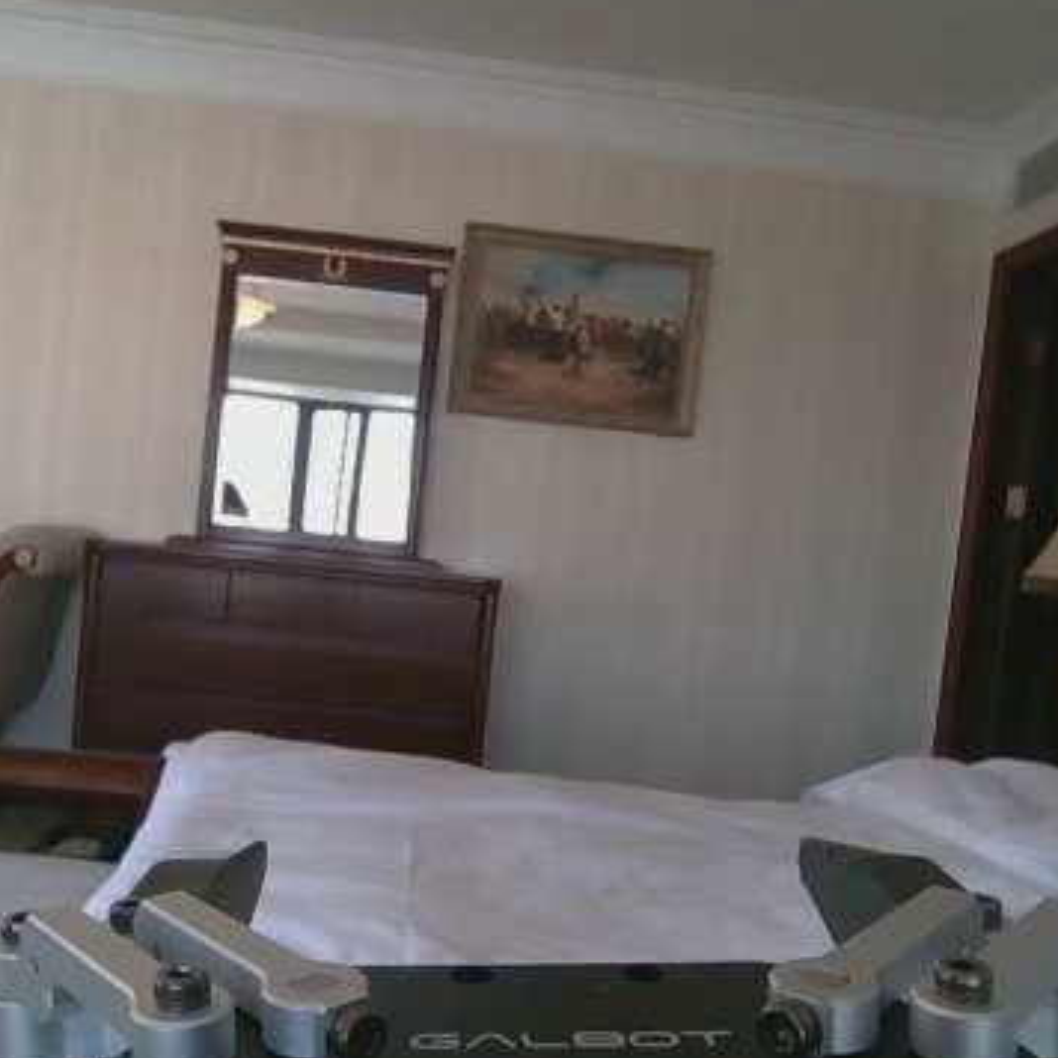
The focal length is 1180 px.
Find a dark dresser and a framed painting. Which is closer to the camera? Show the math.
Dark dresser: at (251, 640), depth ≈ 329.4 cm
Framed painting: at (575, 328), depth ≈ 379.2 cm
Depths: 329.4 < 379.2
Answer: dark dresser
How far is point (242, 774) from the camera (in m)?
1.61
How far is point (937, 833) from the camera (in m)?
1.72
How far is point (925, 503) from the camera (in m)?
3.91
